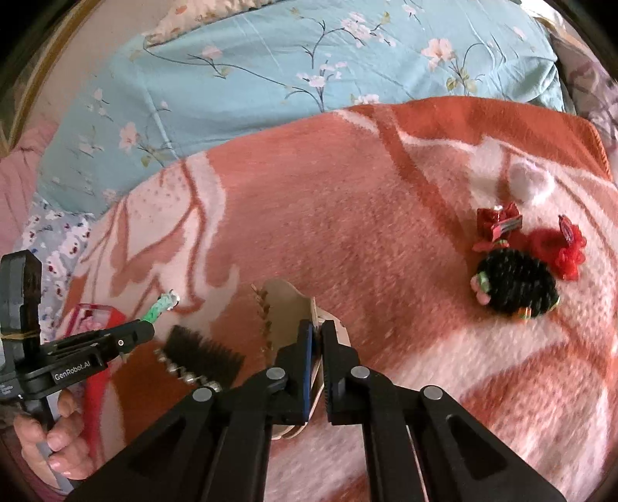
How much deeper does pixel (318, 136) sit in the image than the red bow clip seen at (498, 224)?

Pixel (318, 136) is farther by 150 mm.

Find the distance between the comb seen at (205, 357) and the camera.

About 182 mm.

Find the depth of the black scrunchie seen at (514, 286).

That's 111 mm.

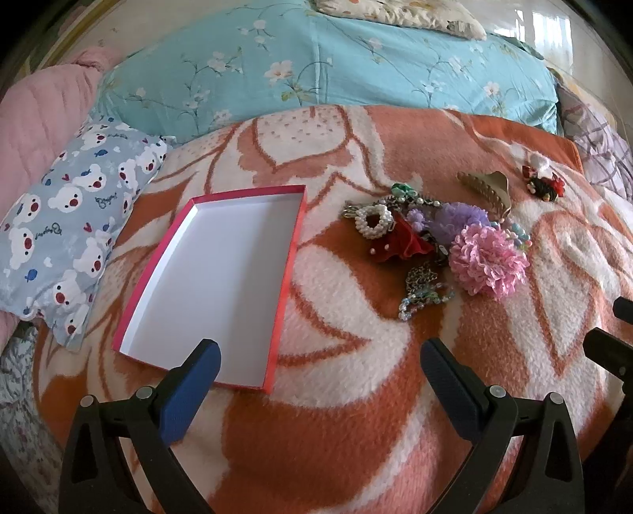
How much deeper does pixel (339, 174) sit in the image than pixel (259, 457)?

Pixel (339, 174) is farther by 250 mm.

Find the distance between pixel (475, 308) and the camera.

About 220 mm.

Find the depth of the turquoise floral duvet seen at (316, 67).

That's 403 mm.

